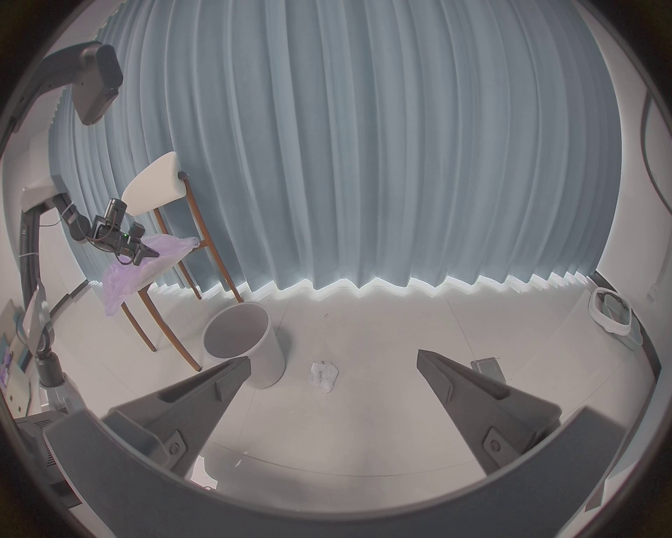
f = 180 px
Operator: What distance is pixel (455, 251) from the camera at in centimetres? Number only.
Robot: 80.4
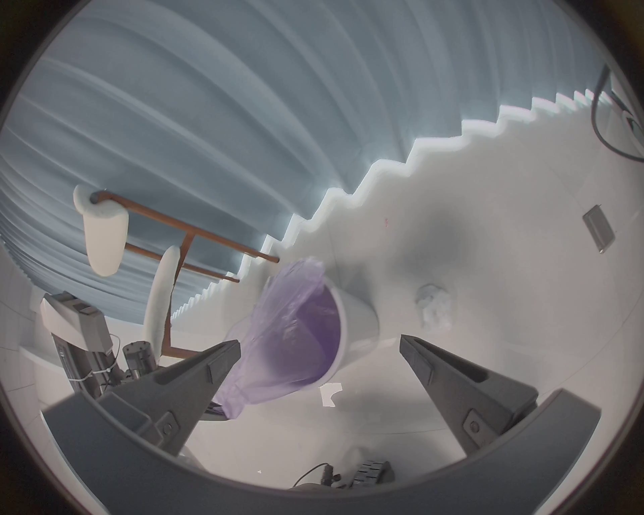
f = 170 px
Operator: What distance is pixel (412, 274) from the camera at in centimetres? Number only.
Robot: 45.6
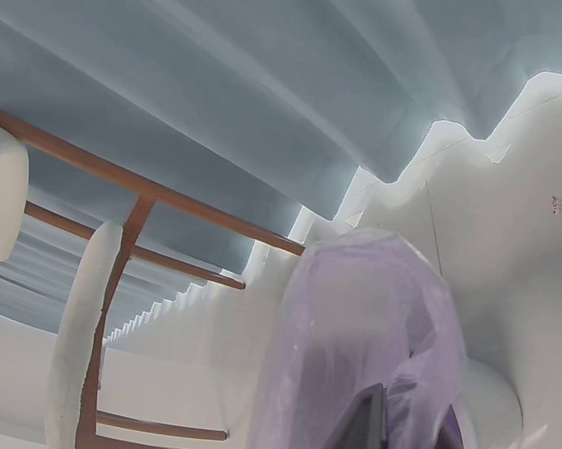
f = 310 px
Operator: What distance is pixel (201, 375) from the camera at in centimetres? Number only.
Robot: 99.4
